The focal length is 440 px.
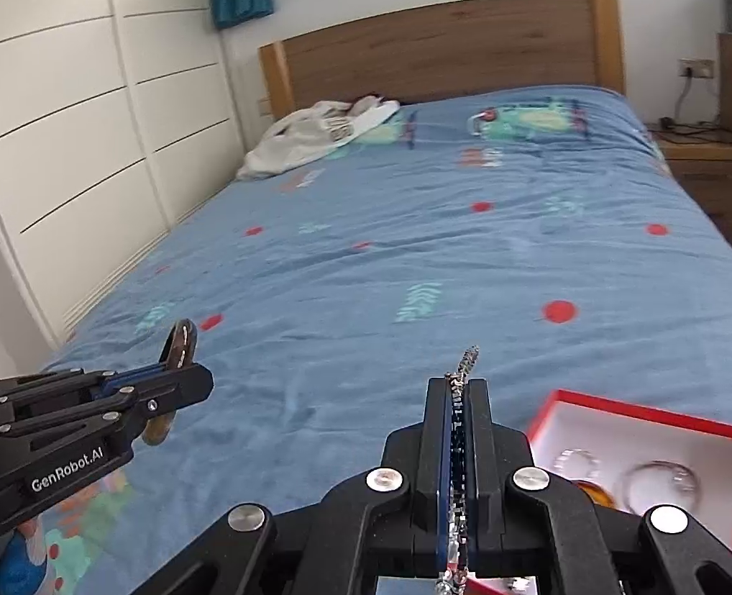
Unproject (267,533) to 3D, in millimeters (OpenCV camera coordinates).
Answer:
(-19, 40, 68)

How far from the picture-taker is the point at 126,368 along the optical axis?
671 mm

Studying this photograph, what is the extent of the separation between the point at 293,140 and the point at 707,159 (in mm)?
1505

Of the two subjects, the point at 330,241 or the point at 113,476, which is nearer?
the point at 113,476

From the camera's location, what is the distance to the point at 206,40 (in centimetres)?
181.1

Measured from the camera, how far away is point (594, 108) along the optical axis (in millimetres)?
1177

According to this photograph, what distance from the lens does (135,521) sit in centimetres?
41.5

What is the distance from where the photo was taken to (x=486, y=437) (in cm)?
9.2

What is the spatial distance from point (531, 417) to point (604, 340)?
14.0 cm

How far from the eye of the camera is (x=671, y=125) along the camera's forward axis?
1.343 m

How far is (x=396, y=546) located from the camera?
69 mm

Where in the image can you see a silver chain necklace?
(459, 478)

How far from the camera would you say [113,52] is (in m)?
1.292

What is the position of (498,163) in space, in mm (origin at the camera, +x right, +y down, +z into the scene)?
(338, -350, 1081)

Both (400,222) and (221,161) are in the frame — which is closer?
(400,222)

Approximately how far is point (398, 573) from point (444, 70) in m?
1.840

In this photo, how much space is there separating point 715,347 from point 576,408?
200mm

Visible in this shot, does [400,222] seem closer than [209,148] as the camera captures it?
Yes
